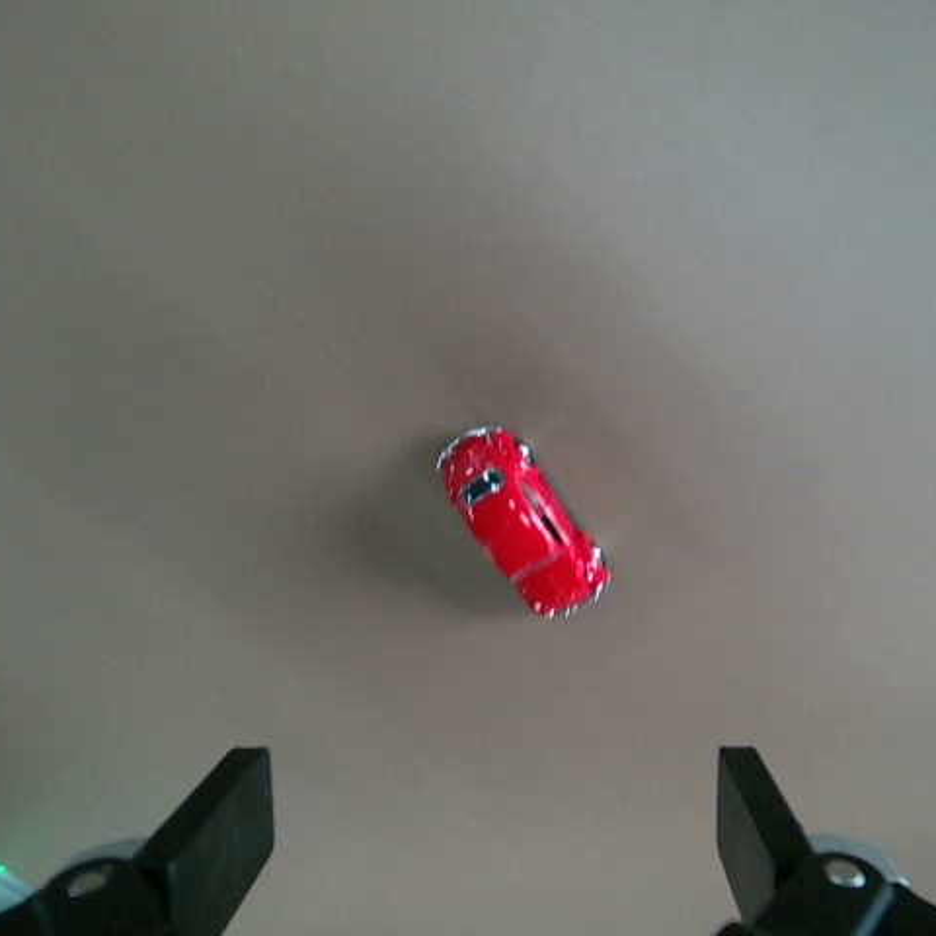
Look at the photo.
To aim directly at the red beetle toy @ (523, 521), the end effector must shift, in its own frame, up.
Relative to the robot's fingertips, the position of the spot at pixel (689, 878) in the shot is lower.
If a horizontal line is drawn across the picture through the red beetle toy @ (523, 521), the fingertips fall below it.
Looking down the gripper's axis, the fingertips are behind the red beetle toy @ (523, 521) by 196 millimeters.
